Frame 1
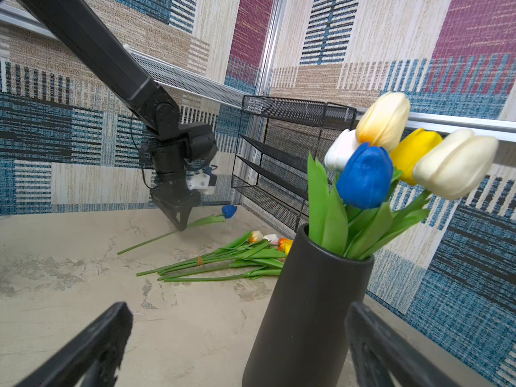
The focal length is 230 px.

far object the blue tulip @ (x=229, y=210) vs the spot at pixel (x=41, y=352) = the blue tulip @ (x=229, y=210)
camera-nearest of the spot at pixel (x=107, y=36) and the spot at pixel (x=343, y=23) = the spot at pixel (x=107, y=36)
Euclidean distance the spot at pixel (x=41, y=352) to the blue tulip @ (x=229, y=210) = 53 centimeters
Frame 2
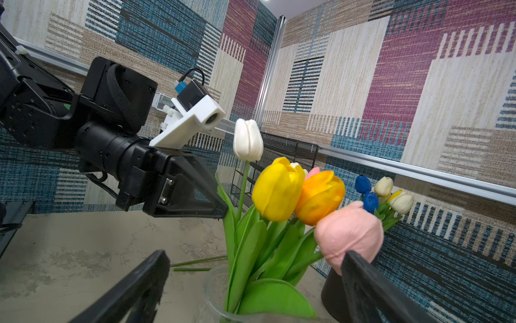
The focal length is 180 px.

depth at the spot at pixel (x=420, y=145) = 49 centimeters
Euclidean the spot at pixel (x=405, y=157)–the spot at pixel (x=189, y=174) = 59 centimeters
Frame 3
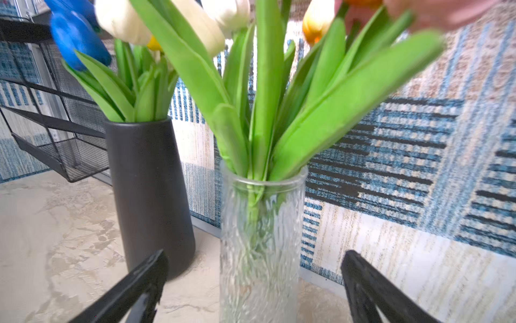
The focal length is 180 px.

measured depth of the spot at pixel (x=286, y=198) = 12 centimeters
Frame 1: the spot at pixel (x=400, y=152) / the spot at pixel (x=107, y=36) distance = 38 centimeters
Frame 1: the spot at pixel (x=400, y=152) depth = 21 centimeters
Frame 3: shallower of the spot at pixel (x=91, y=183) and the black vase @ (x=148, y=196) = the black vase @ (x=148, y=196)
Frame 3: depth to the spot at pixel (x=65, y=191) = 47 centimeters
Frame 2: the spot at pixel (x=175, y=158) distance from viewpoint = 20 centimeters
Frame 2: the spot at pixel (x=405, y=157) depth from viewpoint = 51 centimeters
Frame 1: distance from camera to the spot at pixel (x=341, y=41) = 64 centimeters
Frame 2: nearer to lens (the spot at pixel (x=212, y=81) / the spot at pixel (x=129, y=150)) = the spot at pixel (x=129, y=150)
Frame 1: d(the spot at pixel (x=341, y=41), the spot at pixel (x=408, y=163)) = 59 centimeters
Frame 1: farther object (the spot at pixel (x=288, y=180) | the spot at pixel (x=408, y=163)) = the spot at pixel (x=288, y=180)
